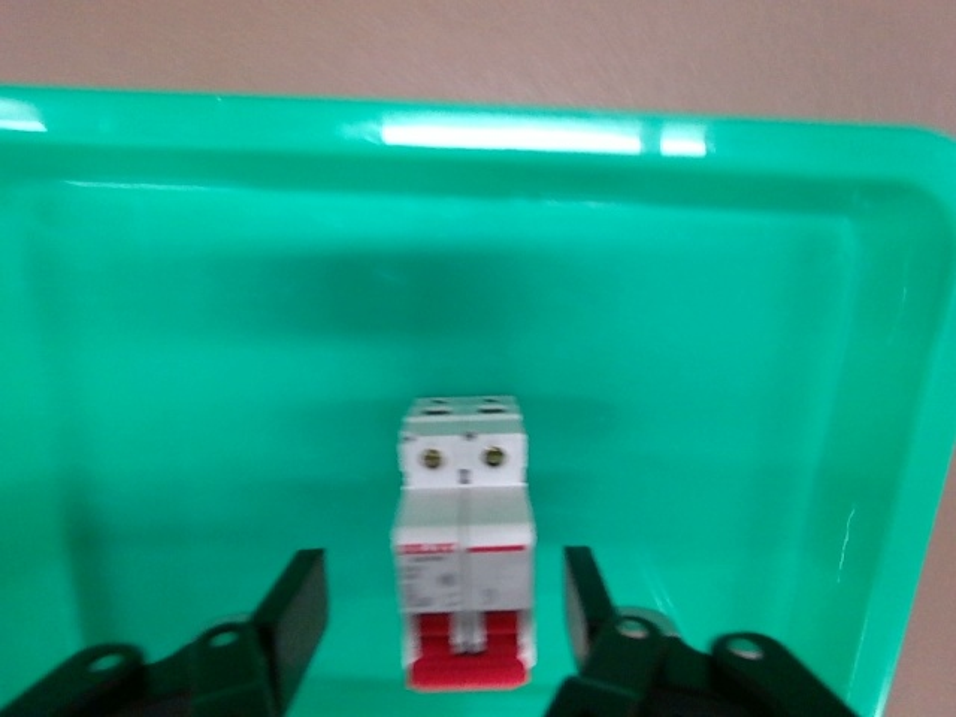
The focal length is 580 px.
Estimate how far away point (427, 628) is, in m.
0.15
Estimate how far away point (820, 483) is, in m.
0.21
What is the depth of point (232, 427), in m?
0.21
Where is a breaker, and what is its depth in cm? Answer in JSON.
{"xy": [463, 537], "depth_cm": 14.9}
